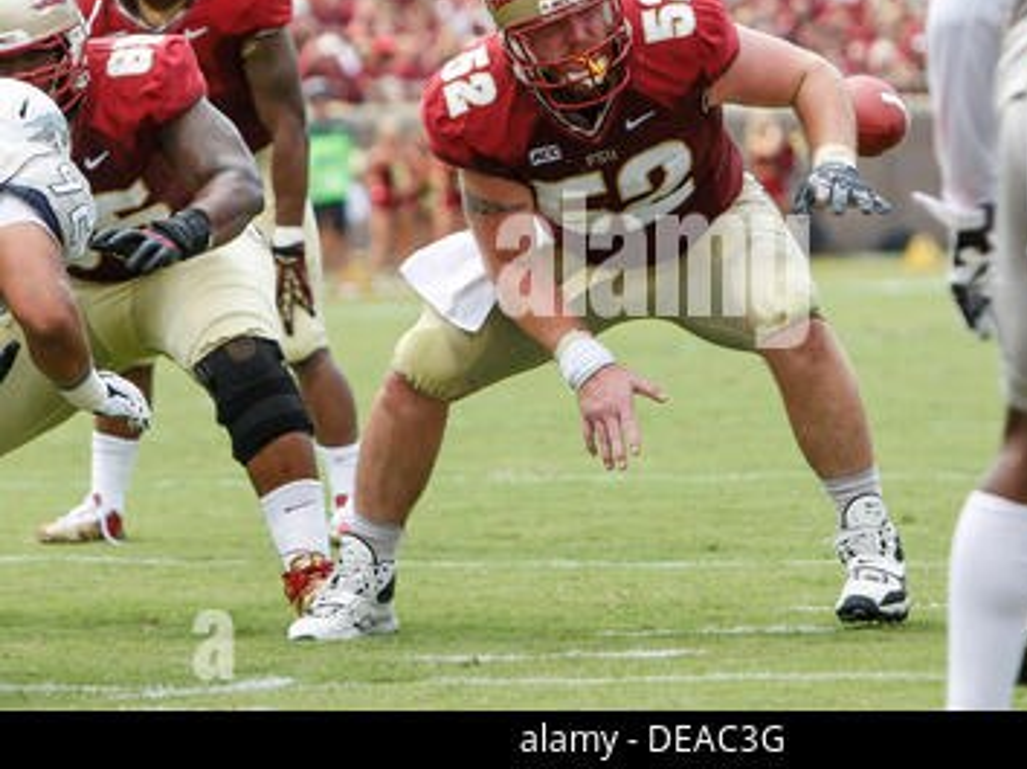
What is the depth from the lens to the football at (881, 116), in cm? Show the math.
Opposite edges: (864, 74), (877, 156)
Real size across the view: about 19.1 cm
Size in pixels = sqrt((877 - 864)^2 + (156 - 74)^2) = 83 px
Focal length: about 4590 px
Distance from the camera = focal length * real size / size in pixels = 4590 * 19.1 / 83 = 1056.3 cm
